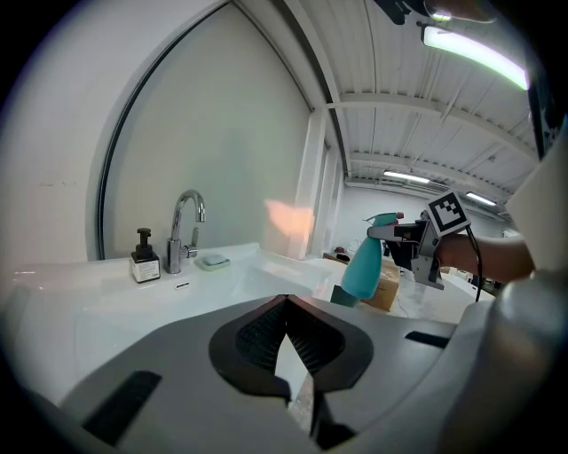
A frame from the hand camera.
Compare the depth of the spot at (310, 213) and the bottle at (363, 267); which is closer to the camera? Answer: the bottle at (363, 267)
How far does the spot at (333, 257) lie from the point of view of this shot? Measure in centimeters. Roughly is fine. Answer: around 203 cm
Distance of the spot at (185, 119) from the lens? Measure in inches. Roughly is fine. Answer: around 16 in
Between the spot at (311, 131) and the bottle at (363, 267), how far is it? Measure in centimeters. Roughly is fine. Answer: around 194 cm
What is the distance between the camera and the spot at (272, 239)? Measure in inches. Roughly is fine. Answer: around 49 in
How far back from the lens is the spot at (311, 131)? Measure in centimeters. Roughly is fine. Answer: around 159 cm
